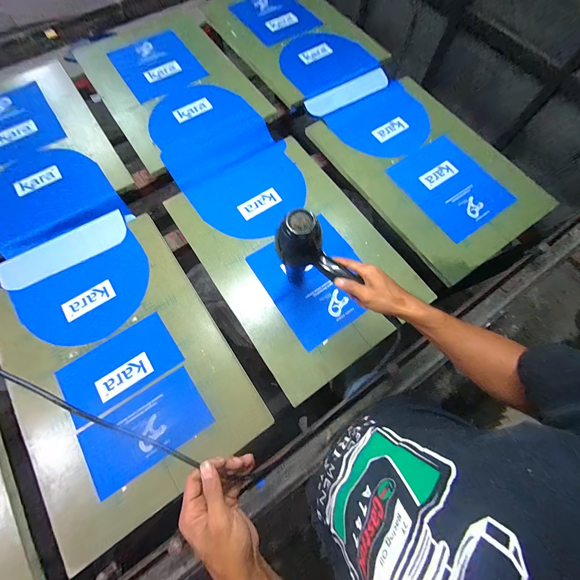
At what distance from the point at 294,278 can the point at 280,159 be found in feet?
1.27

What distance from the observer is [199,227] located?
0.68 meters

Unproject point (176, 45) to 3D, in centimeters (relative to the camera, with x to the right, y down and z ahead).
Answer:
(-39.8, -86.0, 87.8)

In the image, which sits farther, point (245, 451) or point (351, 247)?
point (351, 247)

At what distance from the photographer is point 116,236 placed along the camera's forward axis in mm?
690

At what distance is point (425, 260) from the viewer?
679mm

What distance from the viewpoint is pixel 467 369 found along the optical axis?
15.02 inches

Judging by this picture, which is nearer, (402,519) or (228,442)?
(402,519)

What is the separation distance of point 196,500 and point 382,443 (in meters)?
0.24

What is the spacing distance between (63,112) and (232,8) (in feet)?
2.46

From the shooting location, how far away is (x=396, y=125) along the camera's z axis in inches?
31.02

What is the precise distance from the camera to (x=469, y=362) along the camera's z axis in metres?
0.38

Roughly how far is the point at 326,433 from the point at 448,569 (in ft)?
1.20

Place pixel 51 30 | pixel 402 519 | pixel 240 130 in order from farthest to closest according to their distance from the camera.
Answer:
pixel 51 30 > pixel 240 130 > pixel 402 519

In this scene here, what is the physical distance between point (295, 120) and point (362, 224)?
43.5 centimetres

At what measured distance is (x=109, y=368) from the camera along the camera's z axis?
57.7cm

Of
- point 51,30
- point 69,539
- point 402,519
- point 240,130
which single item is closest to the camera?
point 402,519

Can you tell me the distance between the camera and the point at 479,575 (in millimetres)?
170

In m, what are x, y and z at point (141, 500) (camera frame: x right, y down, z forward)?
(-0.299, 0.423, 0.503)

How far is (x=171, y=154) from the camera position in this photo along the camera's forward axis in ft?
2.48

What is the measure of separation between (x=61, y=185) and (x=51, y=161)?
0.09m

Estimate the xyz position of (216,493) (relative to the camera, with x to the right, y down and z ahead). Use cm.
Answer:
(-8.5, 23.6, 29.1)

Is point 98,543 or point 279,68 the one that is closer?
point 98,543
